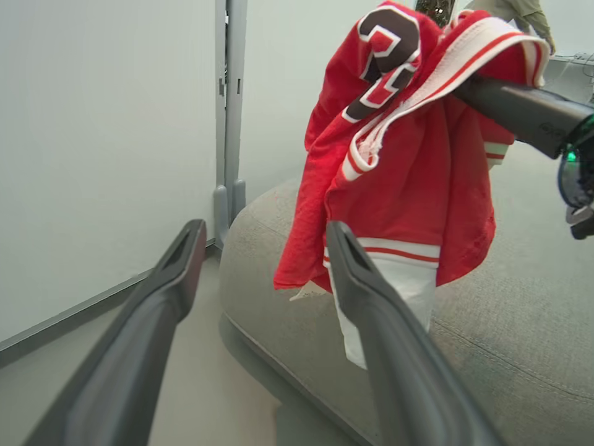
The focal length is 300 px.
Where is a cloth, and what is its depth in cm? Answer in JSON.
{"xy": [403, 147], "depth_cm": 19.3}
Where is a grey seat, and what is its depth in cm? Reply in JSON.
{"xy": [521, 333], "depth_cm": 30.9}
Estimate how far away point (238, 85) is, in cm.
73.1
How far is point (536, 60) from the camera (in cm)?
15.9
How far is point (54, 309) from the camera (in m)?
0.592
